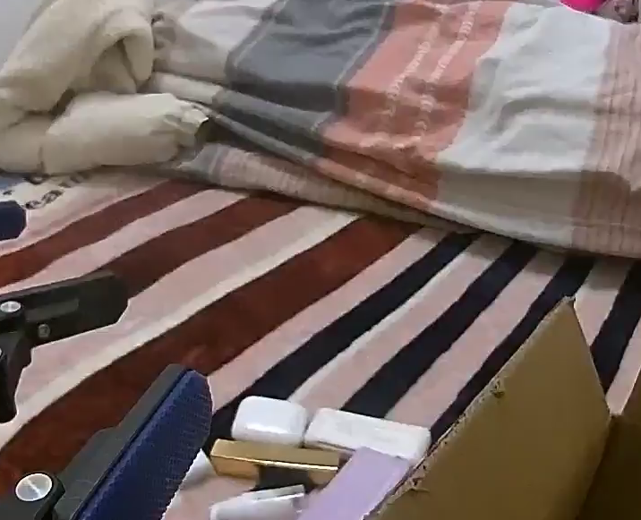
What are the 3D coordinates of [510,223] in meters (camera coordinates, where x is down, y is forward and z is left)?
(-0.038, 0.566, -0.203)

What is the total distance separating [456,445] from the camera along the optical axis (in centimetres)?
16.7

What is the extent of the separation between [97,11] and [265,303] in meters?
0.555

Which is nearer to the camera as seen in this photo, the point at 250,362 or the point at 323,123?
the point at 250,362

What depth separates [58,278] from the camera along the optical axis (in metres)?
0.562

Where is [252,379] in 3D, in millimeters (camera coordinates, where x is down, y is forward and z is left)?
(95, 435, 56)

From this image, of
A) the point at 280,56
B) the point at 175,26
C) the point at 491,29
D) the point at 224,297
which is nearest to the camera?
the point at 224,297

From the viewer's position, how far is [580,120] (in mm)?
526

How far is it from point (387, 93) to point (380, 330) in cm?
30.9

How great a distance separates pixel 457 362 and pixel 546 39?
0.443m

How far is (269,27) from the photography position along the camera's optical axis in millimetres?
764

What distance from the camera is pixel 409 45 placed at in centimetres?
69.2

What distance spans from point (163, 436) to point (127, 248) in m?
0.549

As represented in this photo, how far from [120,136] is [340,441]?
564mm

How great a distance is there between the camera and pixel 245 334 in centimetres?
48.5

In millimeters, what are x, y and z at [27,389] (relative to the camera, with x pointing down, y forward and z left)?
(113, 421, 258)

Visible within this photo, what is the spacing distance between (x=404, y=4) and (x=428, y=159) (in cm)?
27.4

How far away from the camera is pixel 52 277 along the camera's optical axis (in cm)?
56.3

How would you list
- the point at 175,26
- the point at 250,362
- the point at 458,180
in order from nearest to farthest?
the point at 250,362 < the point at 458,180 < the point at 175,26

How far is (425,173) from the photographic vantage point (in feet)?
2.009

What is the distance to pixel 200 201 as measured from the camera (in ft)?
2.322

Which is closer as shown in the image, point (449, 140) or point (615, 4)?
point (449, 140)

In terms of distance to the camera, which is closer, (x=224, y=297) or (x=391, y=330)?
(x=391, y=330)
